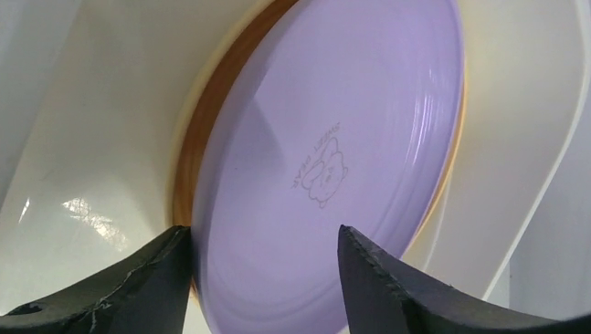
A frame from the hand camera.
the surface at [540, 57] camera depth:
22.4 cm
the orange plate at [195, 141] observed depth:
17.6 cm
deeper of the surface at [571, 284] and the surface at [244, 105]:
The surface at [571, 284]
